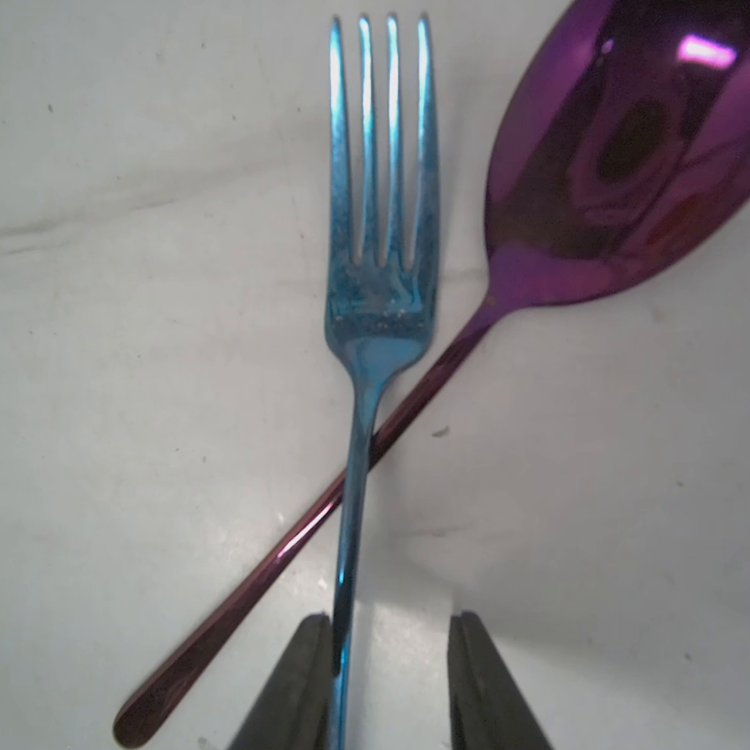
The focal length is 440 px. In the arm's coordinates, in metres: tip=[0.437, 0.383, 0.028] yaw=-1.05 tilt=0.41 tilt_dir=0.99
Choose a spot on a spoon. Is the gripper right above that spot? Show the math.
Spoon: pixel (668, 94)
Where the gripper would land: (407, 611)
Offset right in the picture ≈ 0.042 m
Offset up in the picture ≈ 0.093 m
Picture right, in the arm's axes = (cos(yaw), sin(yaw)) = (cos(-1.05), sin(-1.05)) = (0.498, -0.867)
Picture up, in the arm's axes = (-sin(yaw), cos(yaw)) = (0.867, 0.498)
Move = offset right × picture right + offset up × picture up = 0.042 × (0.498, -0.867) + 0.093 × (0.867, 0.498) = (0.102, 0.010) m
Goal = tip + move = (0.437, 0.383) + (0.102, 0.010) = (0.539, 0.393) m
Length of the move = √(0.102² + 0.010²) = 0.102 m
Lined up (within 0.02 m)? 0.102 ≥ 0.02, so no
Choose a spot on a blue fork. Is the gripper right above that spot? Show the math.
Blue fork: pixel (380, 293)
Where the gripper would land: (407, 611)
Offset right in the picture ≈ -0.003 m
Offset up in the picture ≈ 0.069 m
Picture right, in the arm's axes = (cos(yaw), sin(yaw)) = (cos(-1.05), sin(-1.05)) = (0.498, -0.867)
Picture up, in the arm's axes = (-sin(yaw), cos(yaw)) = (0.867, 0.498)
Move = offset right × picture right + offset up × picture up = -0.003 × (0.498, -0.867) + 0.069 × (0.867, 0.498) = (0.058, 0.037) m
Goal = tip + move = (0.437, 0.383) + (0.058, 0.037) = (0.495, 0.420) m
Length of the move = √(0.058² + 0.037²) = 0.069 m
Lined up (within 0.02 m)? 0.069 ≥ 0.02, so no
